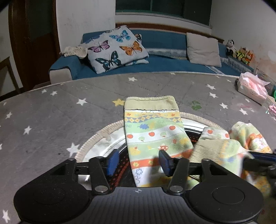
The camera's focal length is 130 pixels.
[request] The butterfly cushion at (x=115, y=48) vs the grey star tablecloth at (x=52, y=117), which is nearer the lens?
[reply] the grey star tablecloth
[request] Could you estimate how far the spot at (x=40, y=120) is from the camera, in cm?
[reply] 21.4 centimetres
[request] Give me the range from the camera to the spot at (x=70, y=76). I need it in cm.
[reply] 86.0 centimetres
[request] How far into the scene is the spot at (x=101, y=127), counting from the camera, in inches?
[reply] 8.3 inches
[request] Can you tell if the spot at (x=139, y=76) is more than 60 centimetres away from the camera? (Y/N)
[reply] N
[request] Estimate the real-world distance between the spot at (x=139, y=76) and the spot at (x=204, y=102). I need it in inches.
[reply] 7.6 inches
